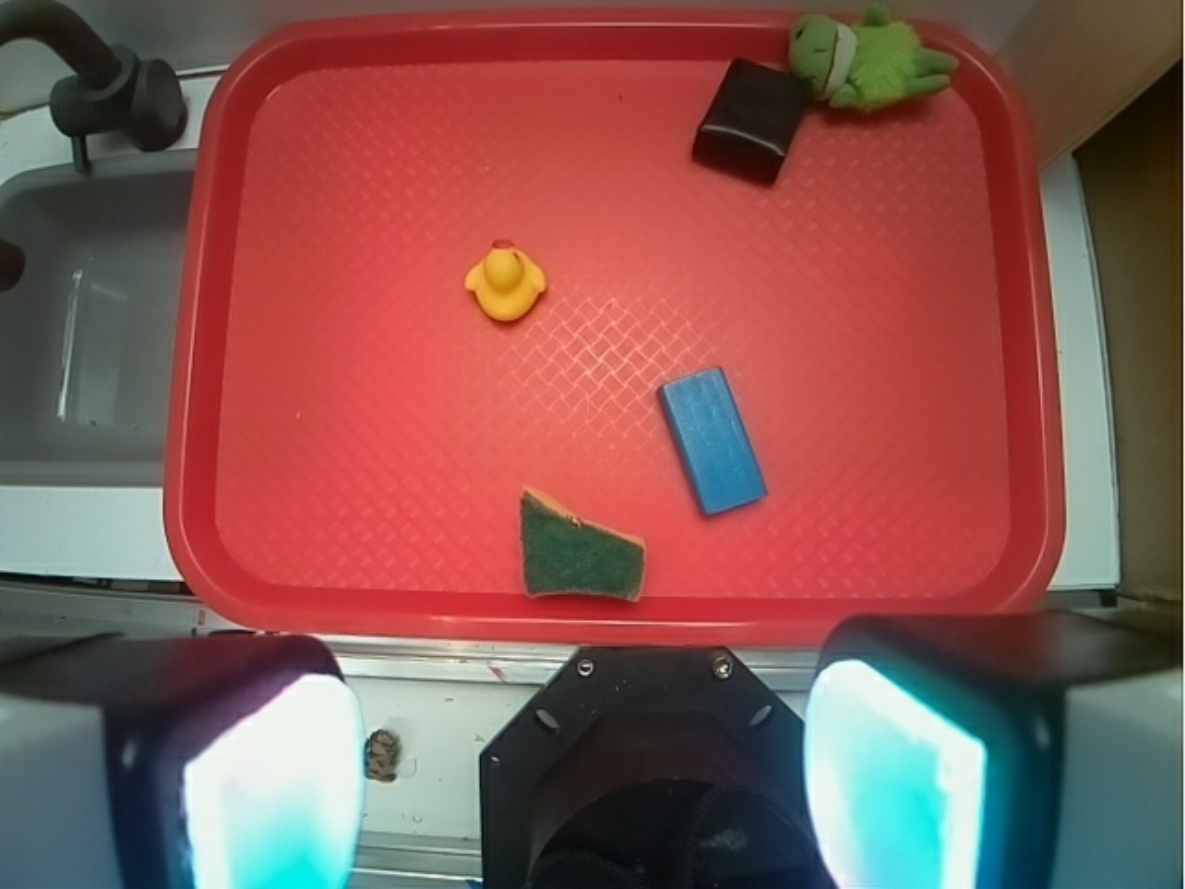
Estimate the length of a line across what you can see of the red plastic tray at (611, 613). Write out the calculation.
True span ≈ 42.4 cm
Edges: (178, 327), (1054, 327)
Apparent span = 1054 - 178 = 876 px
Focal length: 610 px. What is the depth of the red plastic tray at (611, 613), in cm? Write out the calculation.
Depth = focal length × true span / apparent span = 610 × 42.4 / 876 = 29.5 cm
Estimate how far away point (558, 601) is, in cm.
27.7
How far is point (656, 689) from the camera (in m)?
0.263
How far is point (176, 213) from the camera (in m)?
0.317
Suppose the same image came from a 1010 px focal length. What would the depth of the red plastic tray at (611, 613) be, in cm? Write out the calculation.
Depth = focal length × true span / apparent span = 1010 × 42.4 / 876 = 48.9 cm
